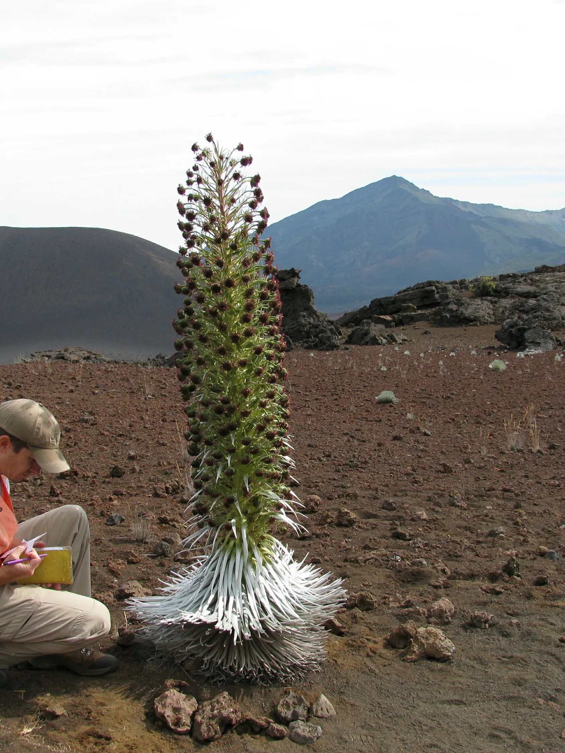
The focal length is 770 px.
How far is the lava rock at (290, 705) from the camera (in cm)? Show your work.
Edge pixels: (275, 708), (309, 707)
Physical size ≈ 12.4 cm
Size in the image = √((309 - 275)² + (708 - 707)²) = 34 px
Distance from the camera = focal length · physical size / size in the image = 770 · 12.4 / 34 = 280.8 cm
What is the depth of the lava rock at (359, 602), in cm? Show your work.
Edge pixels: (346, 601), (377, 601)
Physical size ≈ 15.2 cm
Size in the image = 377 - 346 = 31 px
Distance from the camera = focal length · physical size / size in the image = 770 · 15.2 / 31 = 377.5 cm
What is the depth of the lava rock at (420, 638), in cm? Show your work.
Edge pixels: (386, 637), (451, 655)
Physical size ≈ 29.3 cm
Size in the image = √((451 - 386)² + (655 - 637)²) = 67 px
Distance from the camera = focal length · physical size / size in the image = 770 · 29.3 / 67 = 336.7 cm
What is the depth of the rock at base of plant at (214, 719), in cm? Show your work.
Edge pixels: (192, 735), (237, 703)
Physical size ≈ 20.0 cm
Size in the image = √((237 - 192)² + (735 - 703)²) = 55 px
Distance from the camera = focal length · physical size / size in the image = 770 · 20.0 / 55 = 280.0 cm
